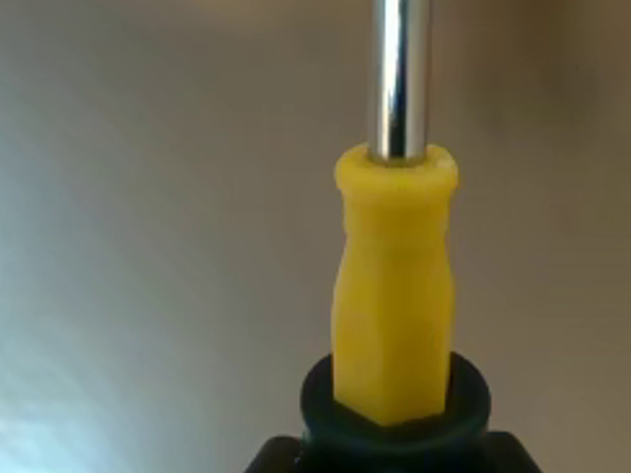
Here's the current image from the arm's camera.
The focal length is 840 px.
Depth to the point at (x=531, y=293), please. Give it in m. 0.212 m
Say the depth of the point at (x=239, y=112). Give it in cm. 19.3 cm
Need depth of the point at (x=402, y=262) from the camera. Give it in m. 0.080 m
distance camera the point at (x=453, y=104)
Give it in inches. 7.7 in
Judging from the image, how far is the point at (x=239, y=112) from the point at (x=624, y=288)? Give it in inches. 4.2 in
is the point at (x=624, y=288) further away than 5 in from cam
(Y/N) Y
